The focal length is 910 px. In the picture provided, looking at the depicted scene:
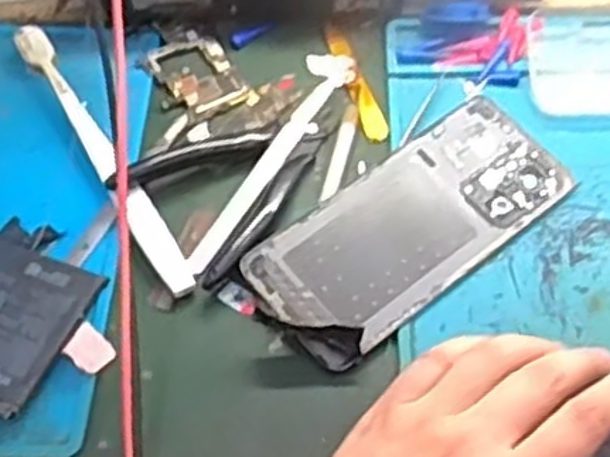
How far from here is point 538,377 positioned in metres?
0.353

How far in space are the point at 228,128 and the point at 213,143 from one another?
0.039 feet

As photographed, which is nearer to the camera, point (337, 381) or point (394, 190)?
point (337, 381)

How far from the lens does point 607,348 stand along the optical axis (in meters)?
0.392

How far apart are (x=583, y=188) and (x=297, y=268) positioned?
0.148m

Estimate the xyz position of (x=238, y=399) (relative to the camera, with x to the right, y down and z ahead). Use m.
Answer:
(-0.028, 0.076, 0.401)

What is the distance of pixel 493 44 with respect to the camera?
0.494 m

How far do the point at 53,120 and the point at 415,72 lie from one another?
0.190 meters

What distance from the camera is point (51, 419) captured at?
393mm

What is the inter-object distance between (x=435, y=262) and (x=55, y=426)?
0.601 ft

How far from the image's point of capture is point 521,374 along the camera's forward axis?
1.157 ft

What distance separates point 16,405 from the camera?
15.31 inches

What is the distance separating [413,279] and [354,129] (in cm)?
9.2

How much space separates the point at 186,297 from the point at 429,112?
16.1 cm

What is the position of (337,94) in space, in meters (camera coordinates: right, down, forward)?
(0.019, -0.071, 0.490)

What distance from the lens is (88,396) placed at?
397 millimetres

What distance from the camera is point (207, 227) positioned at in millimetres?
447

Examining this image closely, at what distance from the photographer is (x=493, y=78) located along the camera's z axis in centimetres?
48.3

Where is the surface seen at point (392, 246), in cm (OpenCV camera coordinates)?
(4.3, 0.9, 43.0)
